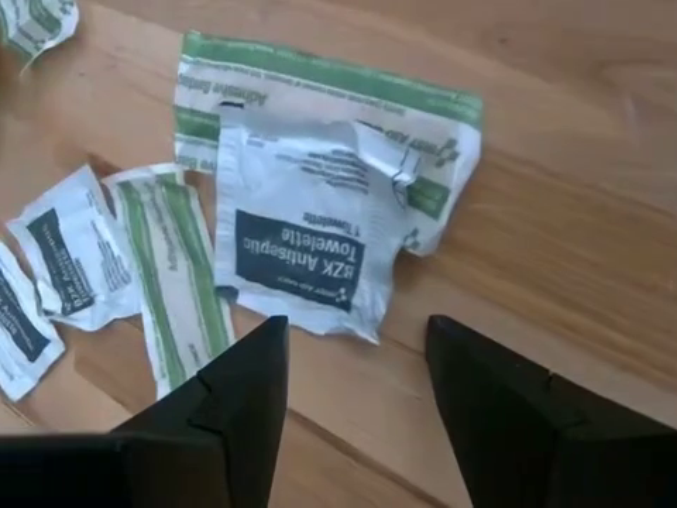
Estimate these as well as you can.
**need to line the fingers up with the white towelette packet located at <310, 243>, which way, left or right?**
Left.

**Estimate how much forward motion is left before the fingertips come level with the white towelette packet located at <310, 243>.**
15 millimeters.

